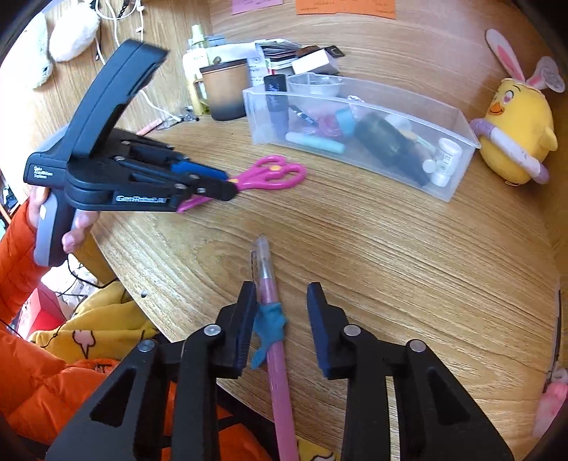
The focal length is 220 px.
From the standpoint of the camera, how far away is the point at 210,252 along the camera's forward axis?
0.162 metres

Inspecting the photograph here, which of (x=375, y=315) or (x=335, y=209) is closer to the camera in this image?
(x=375, y=315)

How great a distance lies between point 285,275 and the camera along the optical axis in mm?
144

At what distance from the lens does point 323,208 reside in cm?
18.4

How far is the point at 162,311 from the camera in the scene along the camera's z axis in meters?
0.130

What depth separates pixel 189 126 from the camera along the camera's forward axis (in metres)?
0.379

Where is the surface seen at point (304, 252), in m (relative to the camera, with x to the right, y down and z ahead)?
(0.017, 0.012, 0.155)

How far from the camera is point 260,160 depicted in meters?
0.242

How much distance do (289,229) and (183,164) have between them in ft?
0.361

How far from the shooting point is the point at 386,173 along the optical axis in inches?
8.02

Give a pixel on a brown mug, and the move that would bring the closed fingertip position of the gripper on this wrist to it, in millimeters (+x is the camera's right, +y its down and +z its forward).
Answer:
(225,90), offset (-95, -289, 185)

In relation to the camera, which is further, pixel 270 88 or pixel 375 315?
pixel 270 88

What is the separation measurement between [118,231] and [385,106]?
39.7cm

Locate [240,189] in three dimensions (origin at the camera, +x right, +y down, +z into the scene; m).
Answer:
(-0.039, -0.045, 0.210)

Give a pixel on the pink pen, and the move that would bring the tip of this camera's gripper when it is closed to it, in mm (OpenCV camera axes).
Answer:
(279, 378), offset (-1, 38, -32)

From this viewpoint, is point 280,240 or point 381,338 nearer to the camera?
point 381,338

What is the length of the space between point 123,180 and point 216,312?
9.9 cm

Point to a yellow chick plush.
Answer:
(515, 135)

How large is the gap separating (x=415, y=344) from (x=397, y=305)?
0.063 metres

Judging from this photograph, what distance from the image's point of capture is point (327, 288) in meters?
0.135
